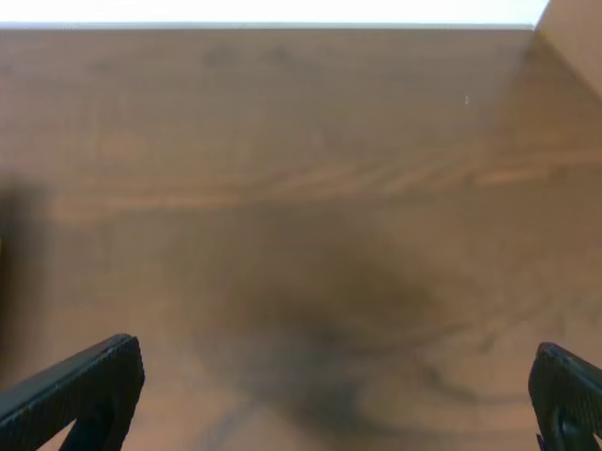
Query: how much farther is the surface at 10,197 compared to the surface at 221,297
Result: About 0.052 m.
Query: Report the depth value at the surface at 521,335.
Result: About 0.329 m.
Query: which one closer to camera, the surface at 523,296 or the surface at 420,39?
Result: The surface at 523,296.
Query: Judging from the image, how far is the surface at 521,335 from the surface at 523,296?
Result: About 0.039 m.
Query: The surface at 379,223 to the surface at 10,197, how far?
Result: About 0.345 m.
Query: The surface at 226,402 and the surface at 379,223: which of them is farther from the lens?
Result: The surface at 379,223.
